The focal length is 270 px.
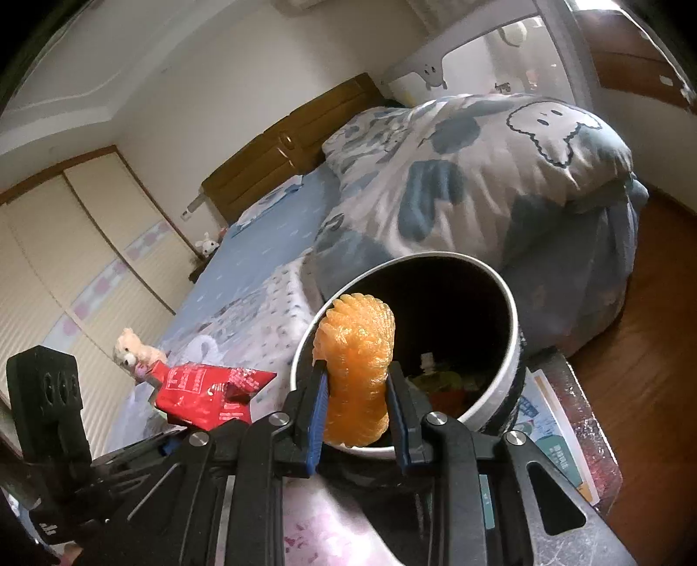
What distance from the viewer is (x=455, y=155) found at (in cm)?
32.3

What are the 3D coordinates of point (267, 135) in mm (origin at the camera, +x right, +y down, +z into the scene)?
(-731, -1363, 1853)

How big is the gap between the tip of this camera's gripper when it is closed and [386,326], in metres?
0.027

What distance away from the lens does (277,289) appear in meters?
0.443

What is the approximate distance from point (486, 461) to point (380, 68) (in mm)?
2476

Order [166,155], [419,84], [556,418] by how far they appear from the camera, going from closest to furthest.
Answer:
[556,418] → [419,84] → [166,155]

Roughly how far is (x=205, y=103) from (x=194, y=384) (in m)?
2.599

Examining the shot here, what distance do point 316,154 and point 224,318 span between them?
6.282 ft

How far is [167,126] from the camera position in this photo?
5.416ft

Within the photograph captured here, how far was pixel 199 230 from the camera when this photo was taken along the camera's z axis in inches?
90.48

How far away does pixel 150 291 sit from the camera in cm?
172.4

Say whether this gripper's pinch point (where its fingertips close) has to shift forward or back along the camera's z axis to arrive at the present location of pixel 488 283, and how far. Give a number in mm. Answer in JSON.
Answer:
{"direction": "forward", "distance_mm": 73}

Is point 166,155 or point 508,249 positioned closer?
point 508,249

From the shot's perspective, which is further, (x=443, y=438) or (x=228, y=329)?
(x=228, y=329)

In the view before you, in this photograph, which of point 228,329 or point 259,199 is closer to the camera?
point 228,329

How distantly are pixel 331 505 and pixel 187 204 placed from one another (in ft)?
9.101

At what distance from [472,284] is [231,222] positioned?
2.441 m

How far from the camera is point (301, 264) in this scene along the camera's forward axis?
49.3cm

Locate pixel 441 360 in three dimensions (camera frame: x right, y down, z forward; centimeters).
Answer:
(10.3, 7.4, 30.2)

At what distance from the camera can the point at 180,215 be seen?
218.2 cm

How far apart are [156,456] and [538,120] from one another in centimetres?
58.0

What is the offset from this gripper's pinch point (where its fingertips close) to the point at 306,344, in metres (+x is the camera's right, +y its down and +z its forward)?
(-0.049, 0.009, 0.131)

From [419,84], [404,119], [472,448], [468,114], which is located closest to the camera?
[472,448]

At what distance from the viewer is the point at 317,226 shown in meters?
0.864

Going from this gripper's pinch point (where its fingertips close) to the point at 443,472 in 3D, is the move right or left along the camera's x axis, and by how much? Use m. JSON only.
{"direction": "right", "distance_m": 0.021}

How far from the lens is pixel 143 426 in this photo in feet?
1.309

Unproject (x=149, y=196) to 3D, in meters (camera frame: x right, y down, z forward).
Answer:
(-2.081, -1.035, 1.982)
